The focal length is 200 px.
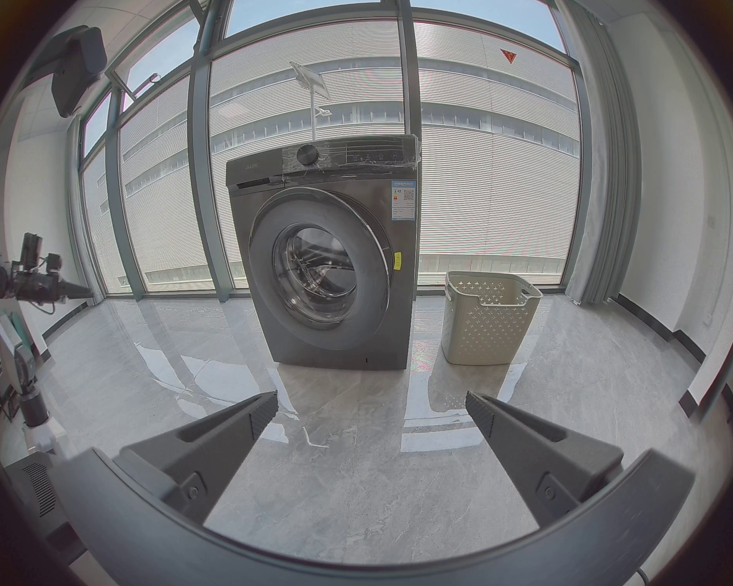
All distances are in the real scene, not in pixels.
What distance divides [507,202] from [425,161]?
0.641m

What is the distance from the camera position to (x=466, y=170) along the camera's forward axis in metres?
1.080

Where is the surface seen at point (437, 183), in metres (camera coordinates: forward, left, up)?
(1.133, -0.442, 0.687)

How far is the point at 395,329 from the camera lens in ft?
2.319

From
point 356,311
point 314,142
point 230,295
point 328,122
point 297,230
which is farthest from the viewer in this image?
point 230,295

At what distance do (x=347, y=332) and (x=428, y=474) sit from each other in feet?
1.718

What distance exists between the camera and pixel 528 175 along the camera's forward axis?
1041mm

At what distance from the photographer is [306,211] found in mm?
544

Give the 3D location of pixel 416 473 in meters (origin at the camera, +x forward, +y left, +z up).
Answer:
(0.441, -0.141, -0.507)

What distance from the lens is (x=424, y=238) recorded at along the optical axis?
1.301 metres

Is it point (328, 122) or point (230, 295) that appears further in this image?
point (230, 295)

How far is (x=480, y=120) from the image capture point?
912 millimetres

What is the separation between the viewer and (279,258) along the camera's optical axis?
62.9cm

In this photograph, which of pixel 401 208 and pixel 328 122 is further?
pixel 328 122

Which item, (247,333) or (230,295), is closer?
(247,333)

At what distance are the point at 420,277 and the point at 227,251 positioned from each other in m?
1.532

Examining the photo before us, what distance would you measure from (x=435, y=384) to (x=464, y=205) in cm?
110.2

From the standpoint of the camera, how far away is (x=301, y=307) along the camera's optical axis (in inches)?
27.72

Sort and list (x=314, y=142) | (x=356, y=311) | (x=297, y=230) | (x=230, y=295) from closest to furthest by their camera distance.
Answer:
(x=314, y=142) < (x=297, y=230) < (x=356, y=311) < (x=230, y=295)

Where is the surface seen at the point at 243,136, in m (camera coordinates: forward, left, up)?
(1.037, 0.844, 1.072)

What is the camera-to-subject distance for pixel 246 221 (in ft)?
1.878

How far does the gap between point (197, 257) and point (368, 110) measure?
175.0 cm

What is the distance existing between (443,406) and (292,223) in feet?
2.600
